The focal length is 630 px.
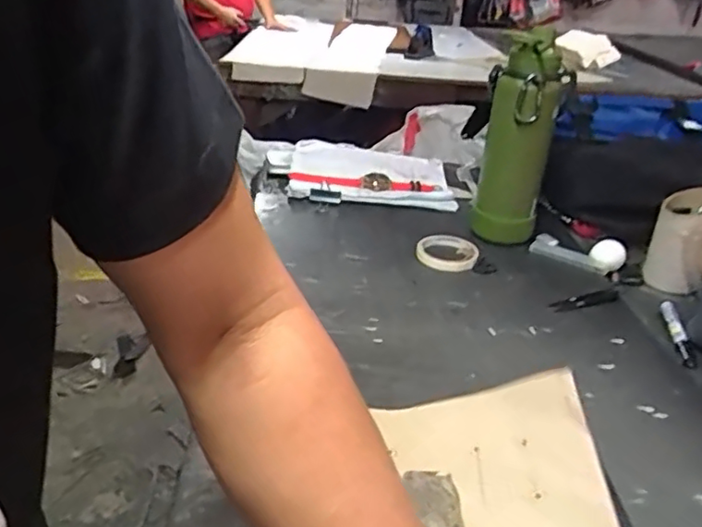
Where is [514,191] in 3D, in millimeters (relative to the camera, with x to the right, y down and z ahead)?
(245, -108, 951)

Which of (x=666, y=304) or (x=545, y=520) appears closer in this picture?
(x=545, y=520)

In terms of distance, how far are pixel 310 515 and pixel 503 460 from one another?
0.926 feet

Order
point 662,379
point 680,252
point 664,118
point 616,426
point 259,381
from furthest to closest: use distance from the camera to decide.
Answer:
point 664,118
point 680,252
point 662,379
point 616,426
point 259,381

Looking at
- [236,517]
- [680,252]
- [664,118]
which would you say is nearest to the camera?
[236,517]

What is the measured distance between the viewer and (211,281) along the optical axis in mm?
282

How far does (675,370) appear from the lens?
0.710 meters

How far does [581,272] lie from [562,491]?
18.84 inches

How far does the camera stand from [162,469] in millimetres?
1622

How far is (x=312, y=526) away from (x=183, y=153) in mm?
172

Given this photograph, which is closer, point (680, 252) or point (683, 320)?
point (683, 320)

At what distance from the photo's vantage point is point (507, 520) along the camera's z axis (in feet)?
1.620

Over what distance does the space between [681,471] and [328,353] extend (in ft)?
1.306

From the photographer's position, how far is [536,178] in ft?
3.149

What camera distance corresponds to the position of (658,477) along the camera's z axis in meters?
0.537

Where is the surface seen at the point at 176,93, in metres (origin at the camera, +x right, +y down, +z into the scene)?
(-0.069, -0.067, 0.251)

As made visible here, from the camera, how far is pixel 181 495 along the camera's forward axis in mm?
483

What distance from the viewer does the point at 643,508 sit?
51.3cm

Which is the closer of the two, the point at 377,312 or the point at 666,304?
the point at 377,312

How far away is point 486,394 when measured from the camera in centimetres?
56.3

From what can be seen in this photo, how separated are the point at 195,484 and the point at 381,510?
24.7 cm

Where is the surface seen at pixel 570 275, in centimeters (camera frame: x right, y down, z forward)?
(31.6, 1.7, 91.0)

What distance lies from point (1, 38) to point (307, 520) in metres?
0.223
